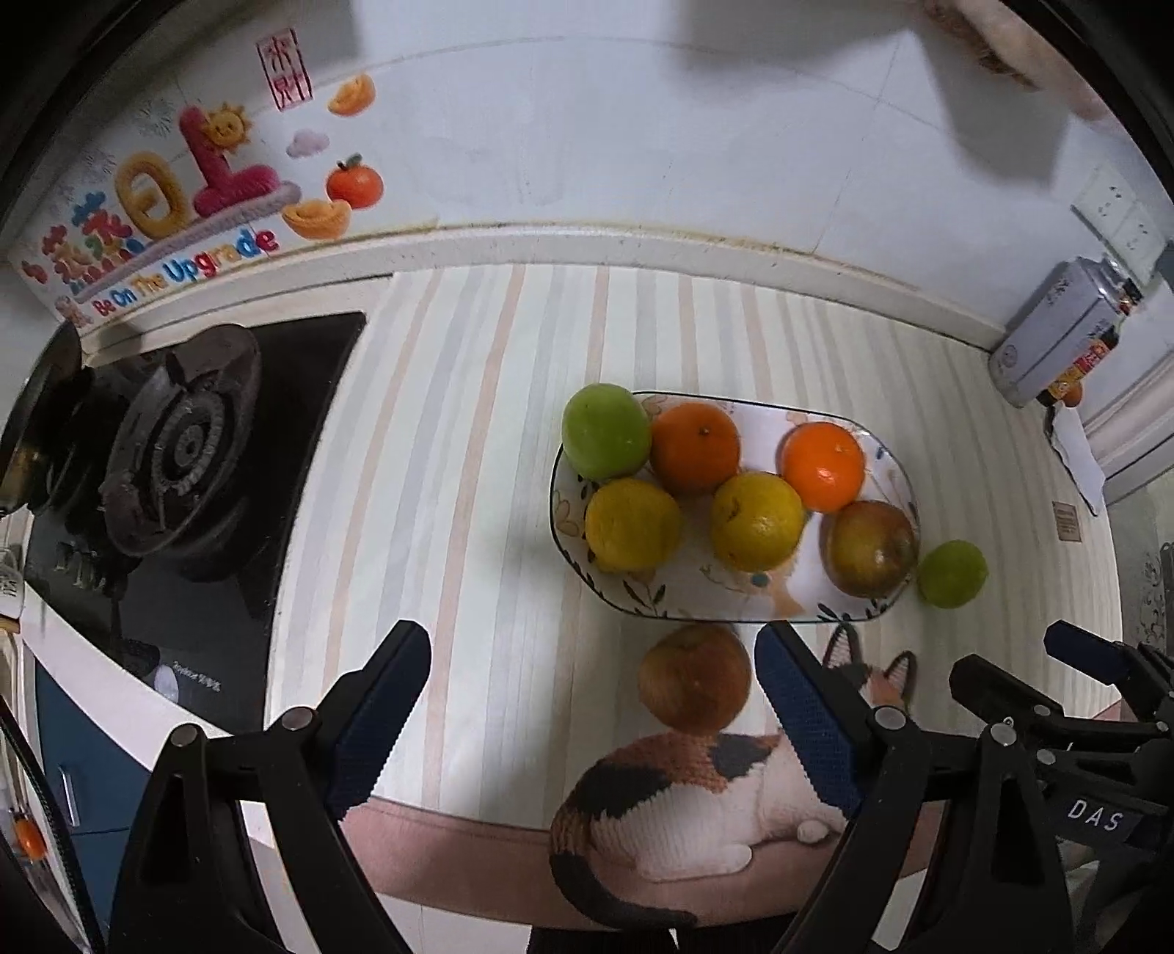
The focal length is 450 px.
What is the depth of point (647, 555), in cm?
25.2
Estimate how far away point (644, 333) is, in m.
0.373
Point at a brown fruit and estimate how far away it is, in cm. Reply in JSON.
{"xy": [695, 677], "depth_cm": 21.8}
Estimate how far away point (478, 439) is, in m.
0.334
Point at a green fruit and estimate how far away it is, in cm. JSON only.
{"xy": [605, 422], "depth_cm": 26.2}
